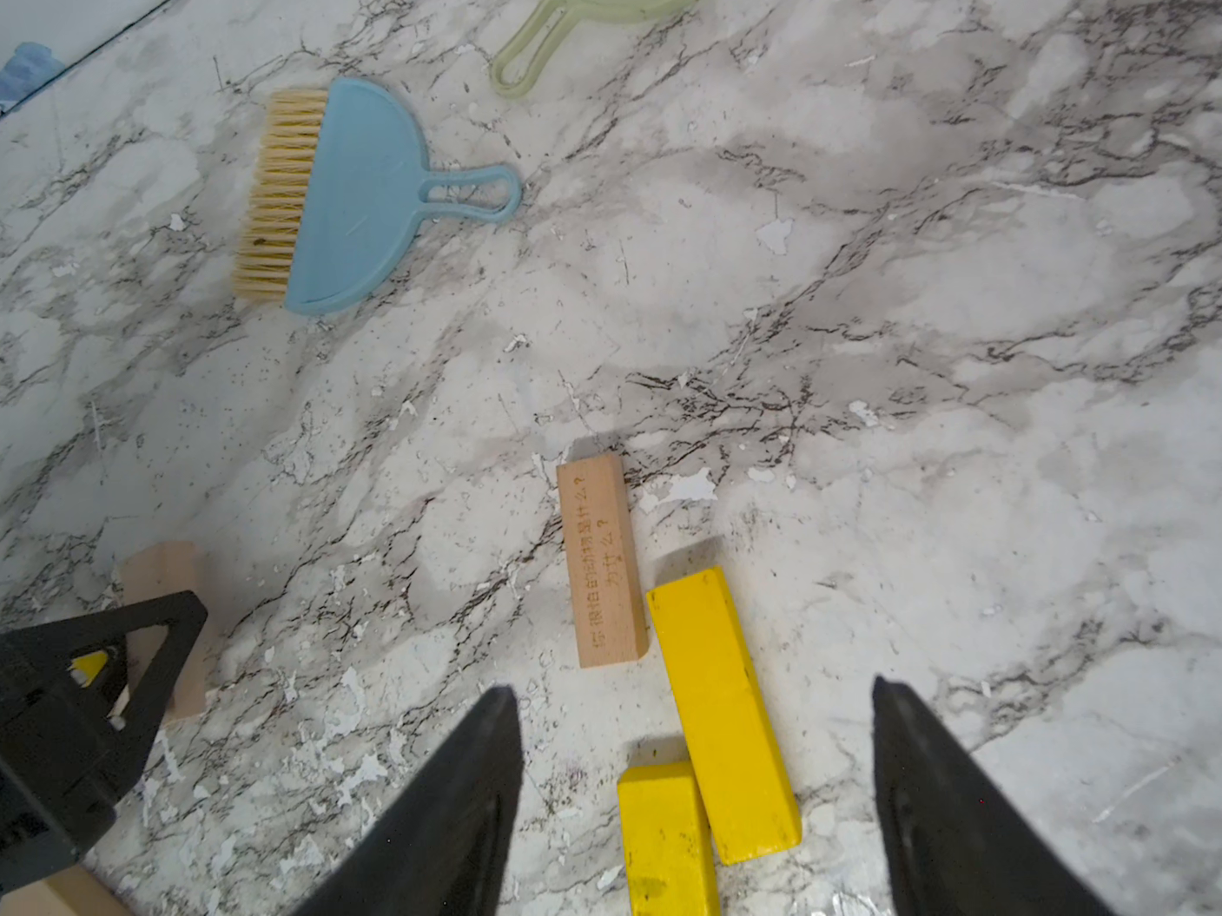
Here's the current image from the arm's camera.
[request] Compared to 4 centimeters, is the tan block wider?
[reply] no
